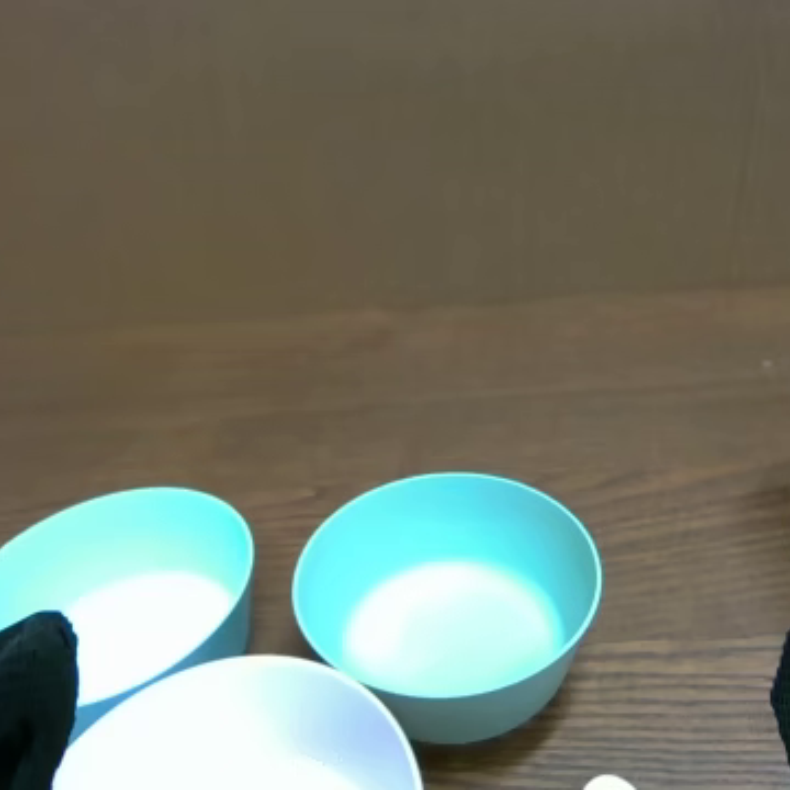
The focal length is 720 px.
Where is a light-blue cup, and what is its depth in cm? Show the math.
Pixel: (446, 578)
Opposite edges: (352, 500), (558, 685)
Apparent size = sqrt((558 - 352)**2 + (685 - 500)**2) = 277 px
Actual size ~ 11.7 cm
Distance from the camera = focal length * actual size / apparent size = 720 * 11.7 / 277 = 30.4 cm
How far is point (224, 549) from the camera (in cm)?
32.3
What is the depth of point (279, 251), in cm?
59.2
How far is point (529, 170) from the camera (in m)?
0.556
